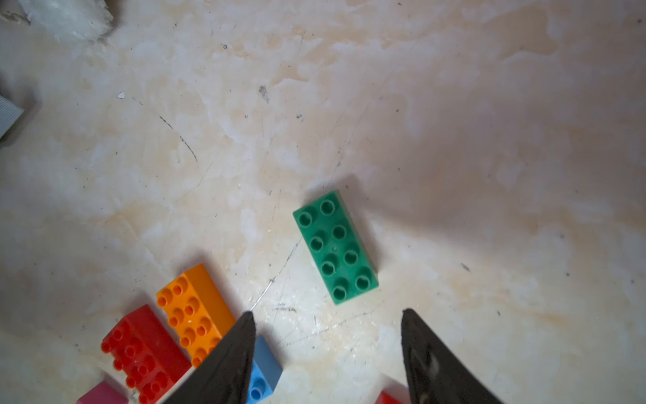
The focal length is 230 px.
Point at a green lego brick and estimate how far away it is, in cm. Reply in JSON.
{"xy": [324, 222], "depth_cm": 15.1}
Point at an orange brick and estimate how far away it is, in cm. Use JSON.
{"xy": [191, 302], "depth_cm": 16.6}
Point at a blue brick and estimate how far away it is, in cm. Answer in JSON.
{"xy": [267, 371], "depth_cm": 16.7}
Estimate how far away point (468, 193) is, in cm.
15.3
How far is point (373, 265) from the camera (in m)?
0.158
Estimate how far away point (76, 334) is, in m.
0.213
